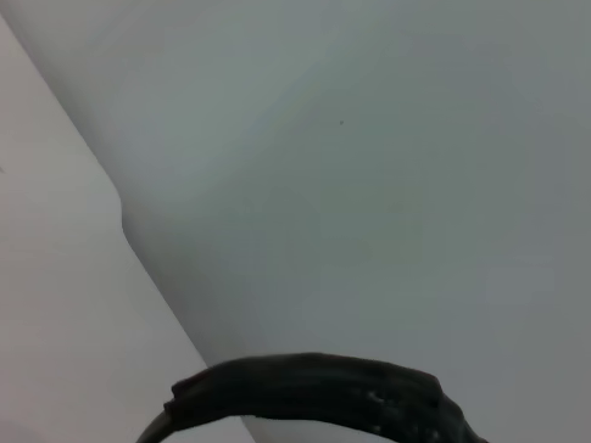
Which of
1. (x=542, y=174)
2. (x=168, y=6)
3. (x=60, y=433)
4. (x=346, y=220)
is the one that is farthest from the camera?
(x=168, y=6)

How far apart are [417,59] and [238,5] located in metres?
0.139

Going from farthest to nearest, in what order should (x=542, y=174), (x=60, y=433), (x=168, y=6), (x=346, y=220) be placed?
(x=168, y=6)
(x=346, y=220)
(x=542, y=174)
(x=60, y=433)

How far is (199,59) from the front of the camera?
0.501 meters

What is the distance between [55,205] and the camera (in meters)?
0.454

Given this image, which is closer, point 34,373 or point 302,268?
point 34,373

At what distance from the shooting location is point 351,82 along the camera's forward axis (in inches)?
17.24

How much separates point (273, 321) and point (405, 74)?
6.56 inches

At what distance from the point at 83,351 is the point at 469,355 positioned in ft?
0.643

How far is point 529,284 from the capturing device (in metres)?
0.372

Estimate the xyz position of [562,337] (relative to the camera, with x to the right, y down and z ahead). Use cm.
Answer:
(13.1, 5.7, 36.1)

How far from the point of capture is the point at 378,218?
42.0cm

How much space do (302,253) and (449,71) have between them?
0.449 feet

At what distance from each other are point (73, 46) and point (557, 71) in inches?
14.26

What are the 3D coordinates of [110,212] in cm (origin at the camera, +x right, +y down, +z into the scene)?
(-12.1, -0.6, 49.2)

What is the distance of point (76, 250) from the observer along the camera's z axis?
0.436 meters

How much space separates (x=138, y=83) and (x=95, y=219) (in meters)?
0.112

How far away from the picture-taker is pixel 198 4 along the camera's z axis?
0.507 meters

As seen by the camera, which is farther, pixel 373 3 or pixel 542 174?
pixel 373 3

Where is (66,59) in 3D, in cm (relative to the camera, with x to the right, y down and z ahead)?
(-17.4, -12.4, 56.9)

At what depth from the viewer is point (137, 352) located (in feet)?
1.328

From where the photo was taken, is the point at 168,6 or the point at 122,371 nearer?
the point at 122,371

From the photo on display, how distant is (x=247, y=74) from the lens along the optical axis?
479 mm
